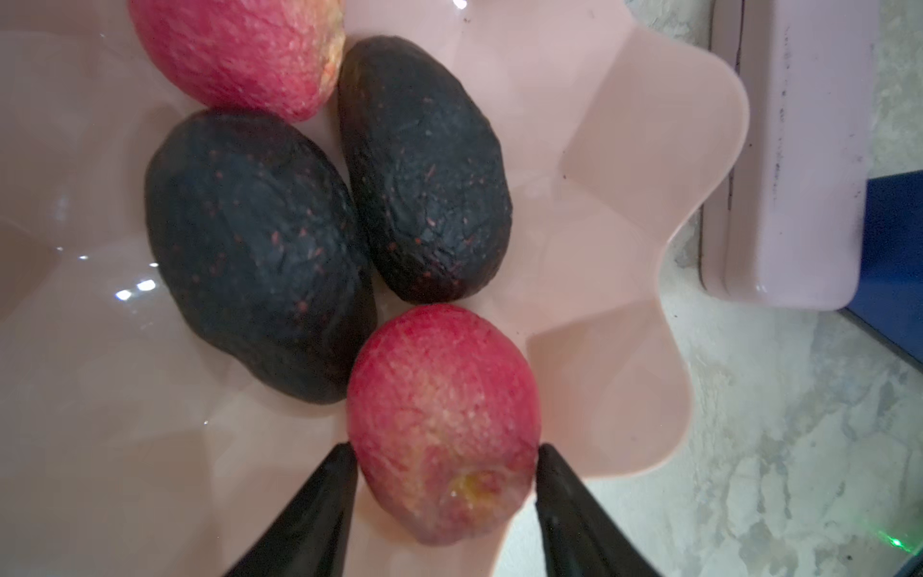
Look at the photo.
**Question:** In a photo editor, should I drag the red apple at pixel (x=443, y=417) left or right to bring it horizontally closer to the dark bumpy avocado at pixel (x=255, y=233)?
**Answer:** left

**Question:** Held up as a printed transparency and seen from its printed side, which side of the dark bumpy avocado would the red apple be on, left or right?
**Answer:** right

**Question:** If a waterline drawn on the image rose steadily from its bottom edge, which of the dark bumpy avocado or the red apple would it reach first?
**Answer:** the red apple

